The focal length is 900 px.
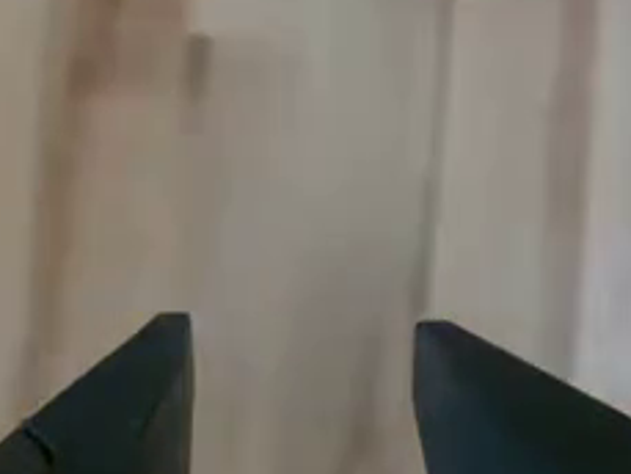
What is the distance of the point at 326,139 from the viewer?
290 millimetres

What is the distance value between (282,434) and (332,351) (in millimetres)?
29

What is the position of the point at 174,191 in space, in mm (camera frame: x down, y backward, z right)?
(-15, -295, -47)

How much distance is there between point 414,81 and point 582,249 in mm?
73

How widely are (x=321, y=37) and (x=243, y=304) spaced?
9.2cm

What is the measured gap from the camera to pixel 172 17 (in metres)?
0.305

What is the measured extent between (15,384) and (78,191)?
0.068 metres

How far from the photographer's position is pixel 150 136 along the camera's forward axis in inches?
11.80

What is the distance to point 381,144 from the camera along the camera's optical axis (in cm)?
28.7

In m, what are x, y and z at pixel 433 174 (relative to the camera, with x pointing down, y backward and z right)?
(-0.020, -0.283, 0.036)

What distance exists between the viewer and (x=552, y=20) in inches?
11.20

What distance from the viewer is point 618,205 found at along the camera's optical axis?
27.3 cm

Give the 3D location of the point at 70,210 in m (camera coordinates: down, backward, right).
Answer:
(-0.009, -0.300, -0.085)

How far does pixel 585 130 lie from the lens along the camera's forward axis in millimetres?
278

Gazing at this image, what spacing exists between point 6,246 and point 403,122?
0.141 m

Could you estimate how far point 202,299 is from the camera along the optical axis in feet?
0.944

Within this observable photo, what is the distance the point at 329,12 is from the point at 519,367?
22.2 cm

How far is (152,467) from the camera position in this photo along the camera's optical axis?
0.078 m
